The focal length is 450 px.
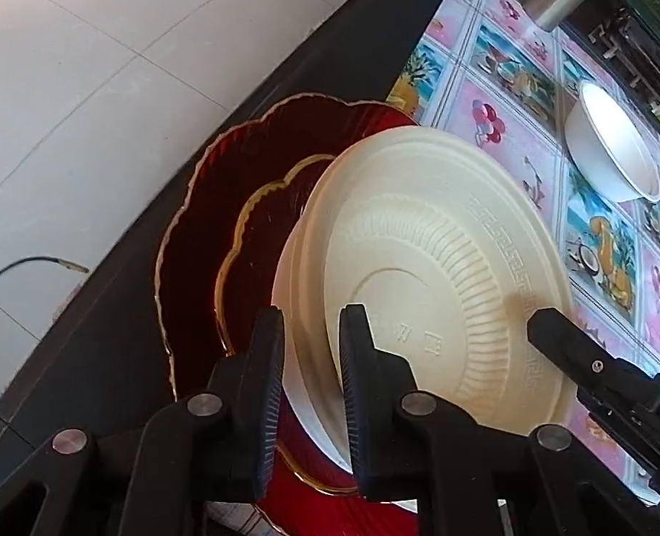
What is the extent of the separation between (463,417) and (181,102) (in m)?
1.222

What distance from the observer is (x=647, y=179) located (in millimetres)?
400

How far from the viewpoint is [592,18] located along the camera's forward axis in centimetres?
172.6

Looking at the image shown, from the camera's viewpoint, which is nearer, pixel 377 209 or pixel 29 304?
pixel 377 209

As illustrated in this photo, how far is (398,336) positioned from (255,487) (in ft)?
0.396

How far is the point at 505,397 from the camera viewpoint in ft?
0.606

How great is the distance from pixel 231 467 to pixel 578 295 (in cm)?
34.1

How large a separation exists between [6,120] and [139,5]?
2.016 ft

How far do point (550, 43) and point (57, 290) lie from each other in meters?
1.025

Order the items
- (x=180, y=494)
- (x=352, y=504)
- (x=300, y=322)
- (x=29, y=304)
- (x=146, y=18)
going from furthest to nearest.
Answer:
(x=146, y=18)
(x=29, y=304)
(x=352, y=504)
(x=300, y=322)
(x=180, y=494)

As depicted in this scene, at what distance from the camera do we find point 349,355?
0.330 feet

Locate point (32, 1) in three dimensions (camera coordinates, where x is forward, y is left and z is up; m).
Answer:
(0.987, 0.950, 0.808)

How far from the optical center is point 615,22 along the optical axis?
1461 mm

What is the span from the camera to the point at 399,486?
0.232 ft

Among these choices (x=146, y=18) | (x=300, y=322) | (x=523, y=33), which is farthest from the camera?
(x=146, y=18)

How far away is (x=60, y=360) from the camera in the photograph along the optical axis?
0.155 m

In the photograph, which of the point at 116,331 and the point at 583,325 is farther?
the point at 583,325

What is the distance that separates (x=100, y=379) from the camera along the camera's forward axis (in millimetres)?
160

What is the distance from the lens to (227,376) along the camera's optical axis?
92mm

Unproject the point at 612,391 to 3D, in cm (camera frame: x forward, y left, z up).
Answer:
(14.6, -11.1, -5.3)

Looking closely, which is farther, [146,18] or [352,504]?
[146,18]

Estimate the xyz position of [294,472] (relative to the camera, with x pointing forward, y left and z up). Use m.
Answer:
(0.153, 0.012, -0.076)

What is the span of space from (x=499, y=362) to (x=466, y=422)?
130 mm
